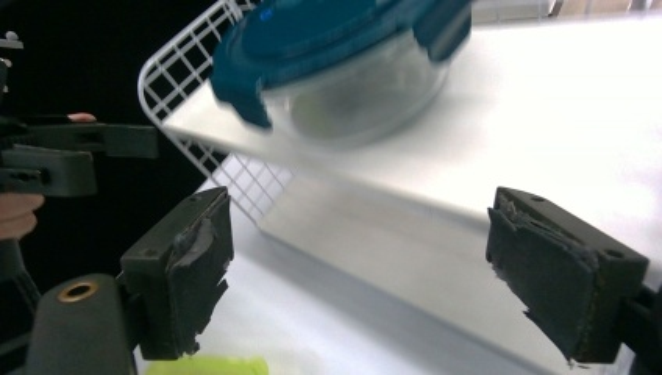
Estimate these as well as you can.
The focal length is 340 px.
Which is nearer to us in this shot, the point at (452, 264) or the point at (139, 303)? Format: JSON
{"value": "point at (139, 303)"}
Depth reading at the point at (358, 308)? Give it in inches. Format: JSON
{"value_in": 14.1}
Now find how far the point at (590, 252) is from the point at (139, 303). Give it in inches. Format: JSON
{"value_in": 3.4}
Quick sanity check: the point at (590, 252) more than 6 inches out from the camera? Format: JSON
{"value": false}
is the point at (609, 155) further away than 11 inches from cam
Format: JSON
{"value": false}
Taking depth into account, what's the distance between the point at (609, 155) and the point at (452, 264)? Give it in inches. Format: JSON
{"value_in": 8.3}
How far back from the lens is the point at (441, 75)? Give it in inches. Format: JSON
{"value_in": 8.2}
Using depth, how far is the point at (358, 308) from the point at (441, 75)? Give it in inches. Format: JSON
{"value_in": 9.8}
